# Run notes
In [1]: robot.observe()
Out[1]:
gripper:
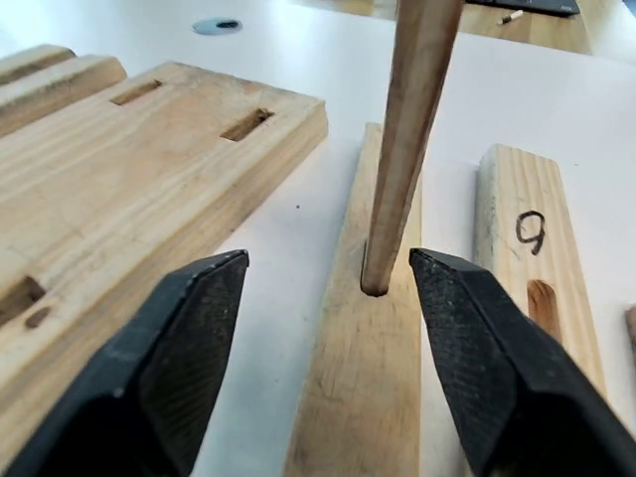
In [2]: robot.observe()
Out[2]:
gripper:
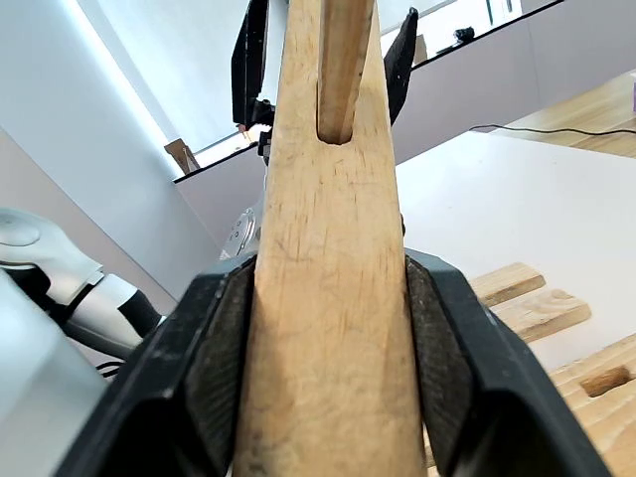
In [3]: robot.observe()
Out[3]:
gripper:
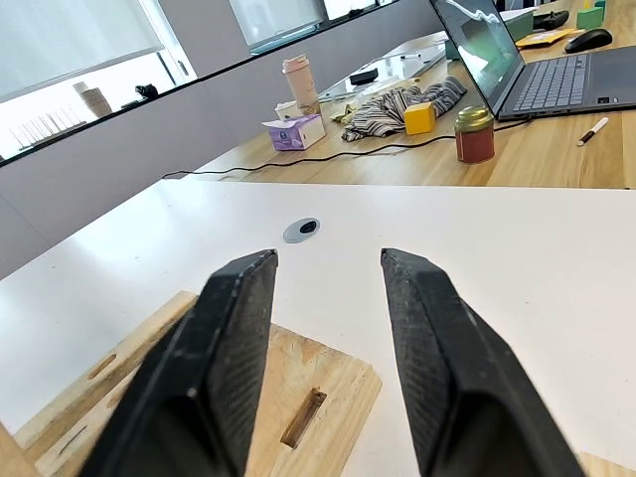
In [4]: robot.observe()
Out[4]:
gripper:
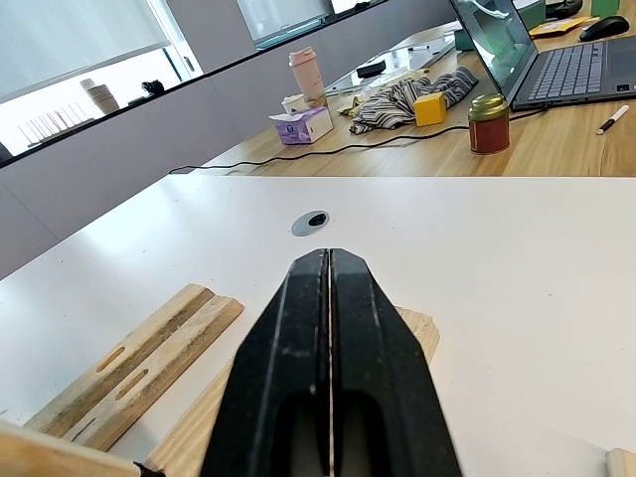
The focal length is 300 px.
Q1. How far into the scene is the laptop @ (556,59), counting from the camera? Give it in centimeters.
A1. about 60.5 cm

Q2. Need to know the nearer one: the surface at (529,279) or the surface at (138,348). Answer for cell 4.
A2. the surface at (529,279)

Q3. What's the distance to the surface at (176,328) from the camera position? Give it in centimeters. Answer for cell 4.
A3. about 31.2 cm

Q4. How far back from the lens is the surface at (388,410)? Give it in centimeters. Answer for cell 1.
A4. about 9.2 cm

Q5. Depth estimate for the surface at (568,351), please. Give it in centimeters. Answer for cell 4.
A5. about 19.4 cm

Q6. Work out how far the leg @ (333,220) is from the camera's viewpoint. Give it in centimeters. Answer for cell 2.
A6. about 9.1 cm

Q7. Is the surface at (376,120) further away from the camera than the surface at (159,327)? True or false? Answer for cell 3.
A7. true

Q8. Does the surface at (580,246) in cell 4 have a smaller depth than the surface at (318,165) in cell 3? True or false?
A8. true

